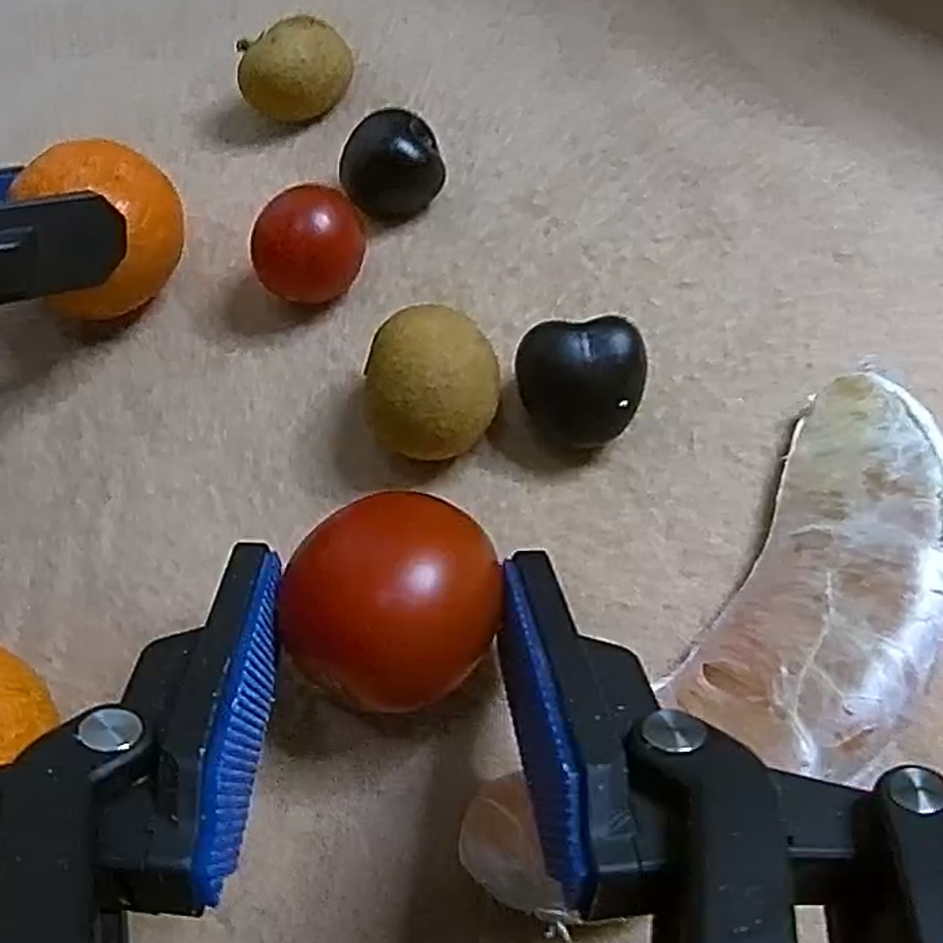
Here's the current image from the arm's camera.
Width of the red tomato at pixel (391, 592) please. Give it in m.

0.029 meters

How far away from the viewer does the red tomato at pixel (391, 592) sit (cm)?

10.6 centimeters

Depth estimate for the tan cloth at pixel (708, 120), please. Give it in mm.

188 millimeters

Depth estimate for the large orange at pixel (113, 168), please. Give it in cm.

17.6 centimeters

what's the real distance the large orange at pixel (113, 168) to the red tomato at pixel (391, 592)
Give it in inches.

4.6 inches

